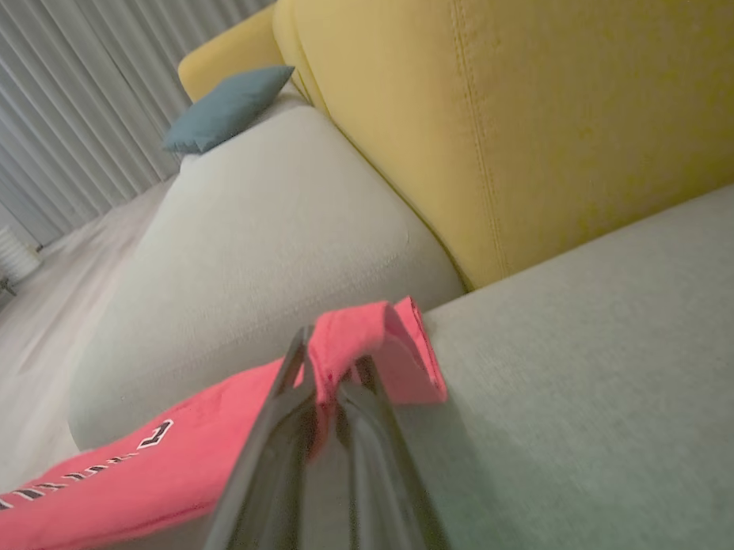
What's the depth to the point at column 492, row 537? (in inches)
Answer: 6.6 in
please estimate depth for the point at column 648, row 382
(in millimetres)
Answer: 204 mm
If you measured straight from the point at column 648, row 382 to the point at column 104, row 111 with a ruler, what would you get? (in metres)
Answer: 3.802 m
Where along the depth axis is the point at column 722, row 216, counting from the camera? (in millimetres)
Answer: 298 mm
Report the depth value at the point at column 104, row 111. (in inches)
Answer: 116.9 in
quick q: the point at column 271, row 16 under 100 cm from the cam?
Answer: no
